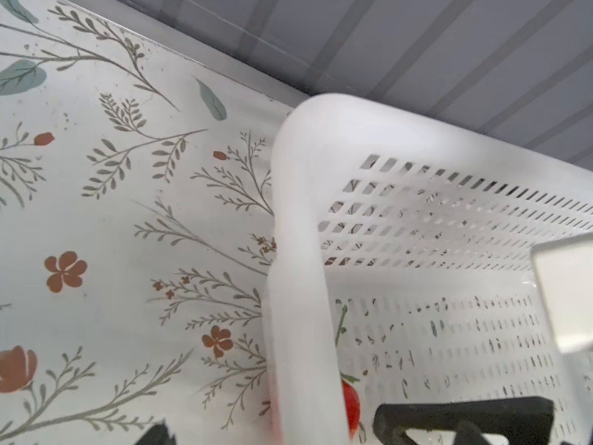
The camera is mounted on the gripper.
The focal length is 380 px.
Taken left-right from the claw, the white basket at (x=306, y=252) is located 0.1cm to the left.
In camera coordinates, the white basket at (x=306, y=252) has a depth of 10.4cm.
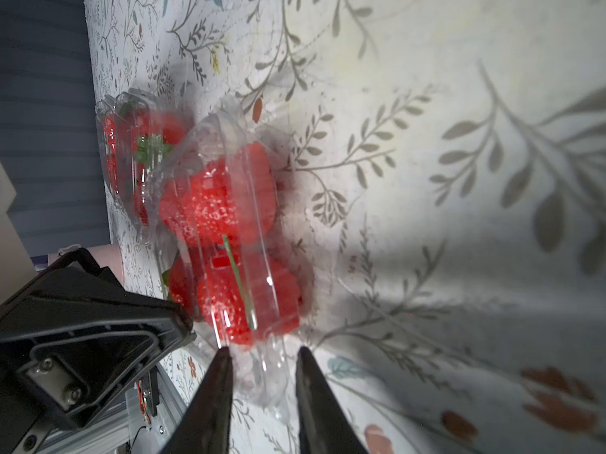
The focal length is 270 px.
Taken left-right from the claw, the strawberries at (x=218, y=208) is located 1.9cm to the left.
In camera coordinates, the strawberries at (x=218, y=208) has a depth of 10.5cm.
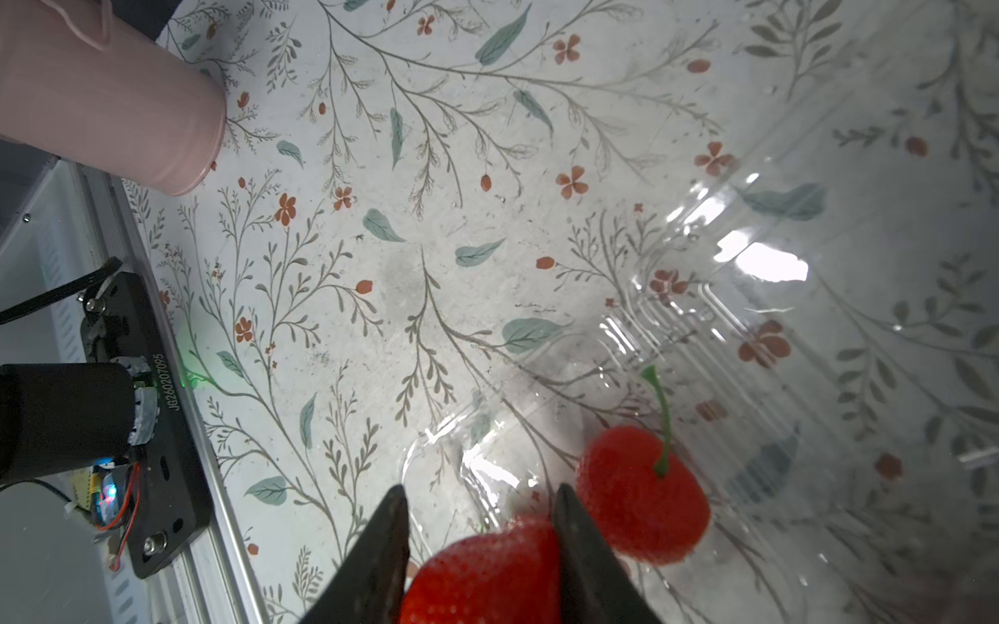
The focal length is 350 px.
Taken left-right from the claw, the pink cup at (x=107, y=92) is located 21.9cm to the left.
In camera coordinates, the pink cup at (x=107, y=92) has a depth of 20.2cm.
